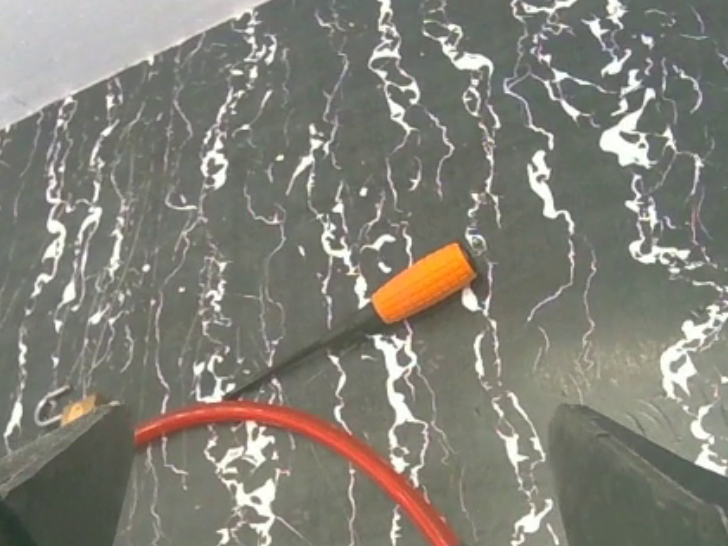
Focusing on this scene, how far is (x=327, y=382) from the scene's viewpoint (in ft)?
1.52

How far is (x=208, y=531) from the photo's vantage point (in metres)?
0.45

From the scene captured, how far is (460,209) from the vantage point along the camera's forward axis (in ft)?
1.59

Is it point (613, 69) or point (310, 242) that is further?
point (310, 242)

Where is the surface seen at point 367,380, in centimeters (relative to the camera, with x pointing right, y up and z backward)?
(0.2, -6.6, -45.1)

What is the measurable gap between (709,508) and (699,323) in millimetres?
323

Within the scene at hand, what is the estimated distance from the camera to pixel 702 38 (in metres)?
0.47

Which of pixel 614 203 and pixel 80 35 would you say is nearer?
pixel 614 203

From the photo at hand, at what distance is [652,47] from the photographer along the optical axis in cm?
48.3

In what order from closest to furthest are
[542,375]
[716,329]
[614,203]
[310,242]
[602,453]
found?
[602,453] < [716,329] < [542,375] < [614,203] < [310,242]

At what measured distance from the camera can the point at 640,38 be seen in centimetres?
49.1

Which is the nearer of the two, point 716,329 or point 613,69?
point 716,329

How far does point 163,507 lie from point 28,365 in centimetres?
20.4

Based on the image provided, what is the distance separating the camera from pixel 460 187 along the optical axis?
49.4 cm

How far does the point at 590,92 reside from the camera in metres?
0.49

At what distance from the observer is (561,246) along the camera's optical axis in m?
0.44

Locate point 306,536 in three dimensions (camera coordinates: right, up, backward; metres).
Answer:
(-0.033, -0.150, -0.417)

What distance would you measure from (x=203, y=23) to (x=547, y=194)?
41.3cm

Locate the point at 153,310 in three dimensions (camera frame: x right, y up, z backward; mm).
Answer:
(-159, -29, -562)

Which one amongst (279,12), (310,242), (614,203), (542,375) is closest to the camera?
(542,375)

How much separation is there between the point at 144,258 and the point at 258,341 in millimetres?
150

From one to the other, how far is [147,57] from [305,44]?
190mm

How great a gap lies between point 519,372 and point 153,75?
0.48 m
